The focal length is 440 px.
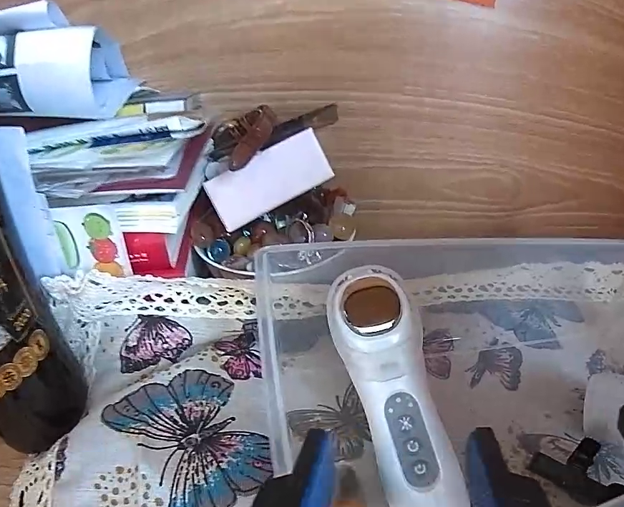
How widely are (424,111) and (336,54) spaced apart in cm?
7.8

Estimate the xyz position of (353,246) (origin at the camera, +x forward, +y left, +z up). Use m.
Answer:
(0.217, -0.020, 0.004)

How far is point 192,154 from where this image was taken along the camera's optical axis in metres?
0.238

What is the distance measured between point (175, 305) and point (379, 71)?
0.206m

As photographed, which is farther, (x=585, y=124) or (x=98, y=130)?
(x=585, y=124)

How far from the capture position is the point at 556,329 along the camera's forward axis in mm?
267

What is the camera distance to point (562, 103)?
1.000ft

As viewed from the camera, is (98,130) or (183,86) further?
(183,86)

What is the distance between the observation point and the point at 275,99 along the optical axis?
0.989 feet

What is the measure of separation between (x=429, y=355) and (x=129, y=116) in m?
0.221

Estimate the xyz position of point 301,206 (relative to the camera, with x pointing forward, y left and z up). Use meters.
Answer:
(0.287, 0.007, 0.031)

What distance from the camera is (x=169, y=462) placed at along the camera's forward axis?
0.183 metres

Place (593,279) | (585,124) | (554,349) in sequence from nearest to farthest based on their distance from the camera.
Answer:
(554,349)
(593,279)
(585,124)

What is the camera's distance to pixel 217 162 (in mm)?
250

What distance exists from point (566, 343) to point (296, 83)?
0.259 m

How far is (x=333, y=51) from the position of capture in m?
0.285

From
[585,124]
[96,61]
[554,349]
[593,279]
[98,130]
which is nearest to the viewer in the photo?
[98,130]

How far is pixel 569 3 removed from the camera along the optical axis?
25.7 centimetres

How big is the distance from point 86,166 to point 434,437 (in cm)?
20.0

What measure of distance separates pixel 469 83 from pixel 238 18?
0.563 ft

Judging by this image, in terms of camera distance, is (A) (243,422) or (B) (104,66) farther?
(B) (104,66)

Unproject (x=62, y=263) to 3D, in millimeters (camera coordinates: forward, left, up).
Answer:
(214, 138, 1)

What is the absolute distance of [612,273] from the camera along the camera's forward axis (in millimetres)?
262
